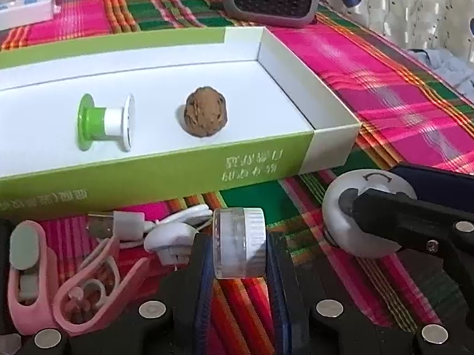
| distance the walnut seen at (x=206, y=113) to the green spool seen at (x=105, y=122) | 62 mm |
| the white cap breadth | 18 mm |
| the plaid-covered desk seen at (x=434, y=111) camera depth | 303 mm |
| the green-and-white box vs the walnut closest | the green-and-white box |
